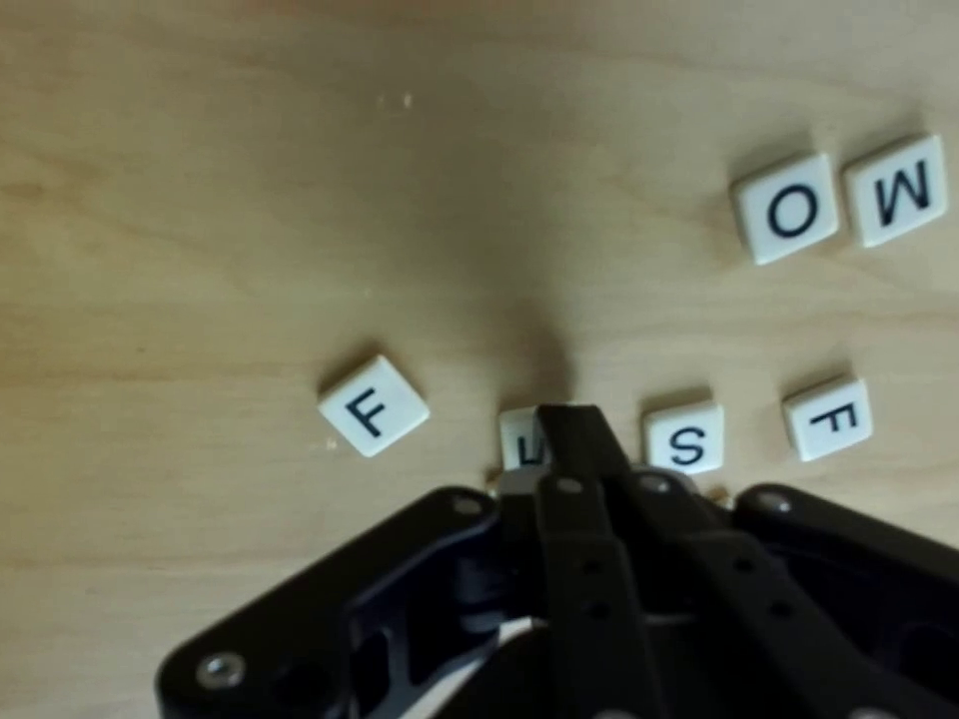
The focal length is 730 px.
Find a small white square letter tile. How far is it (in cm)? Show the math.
Pixel: (829, 410)
Endpoints: (789, 432), (869, 405)
Size in the image = sqrt((869 - 789)^2 + (432 - 405)^2) = 84 px
Actual size ≈ 2.0 cm
Depth = focal length * actual size / size in the image = 730 * 2.0 / 84 = 17.4 cm
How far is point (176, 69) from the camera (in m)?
0.13
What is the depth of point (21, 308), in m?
0.15
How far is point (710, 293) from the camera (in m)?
0.17
